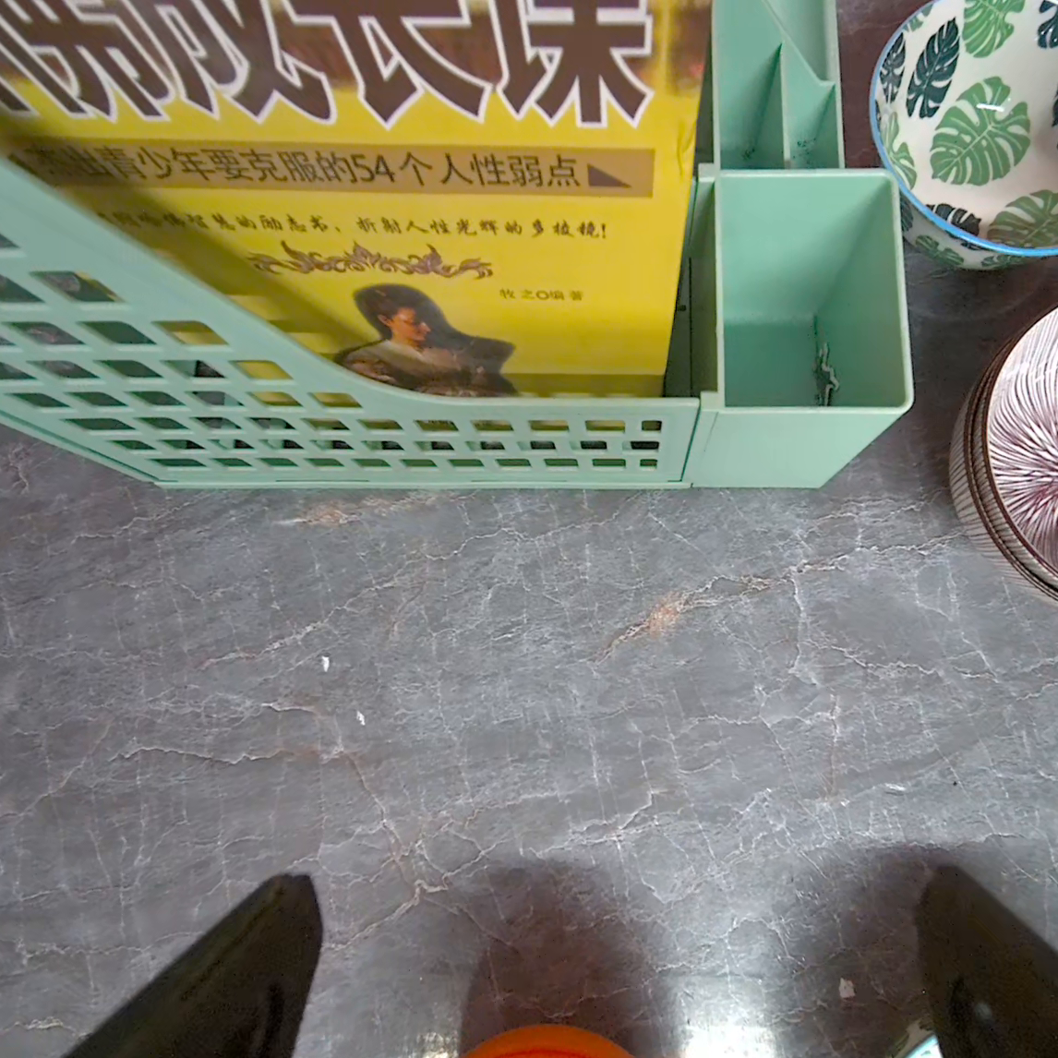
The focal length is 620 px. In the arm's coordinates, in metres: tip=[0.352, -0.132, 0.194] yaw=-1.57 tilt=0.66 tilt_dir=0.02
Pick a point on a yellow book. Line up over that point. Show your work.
Yellow book: pixel (414, 173)
Where the gripper would land: (620, 756)
Gap right in the image ≈ -0.043 m
Gap up in the image ≈ 0.130 m
Image right, in the arm's axes = (cos(yaw), sin(yaw)) = (cos(-1.57), sin(-1.57)) = (0.001, -1.000)
Image up, in the arm's axes = (-sin(yaw), cos(yaw)) = (1.000, 0.001)
Move = gap right × image right + gap up × image up = -0.043 × (0.001, -1.000) + 0.130 × (1.000, 0.001) = (0.130, 0.043) m
Goal = tip + move = (0.352, -0.132) + (0.130, 0.043) = (0.482, -0.089) m
Distance to move = √(0.130² + 0.043²) = 0.137 m
Lined up before moving (within 0.02 m)? 0.137 ≥ 0.02, so no
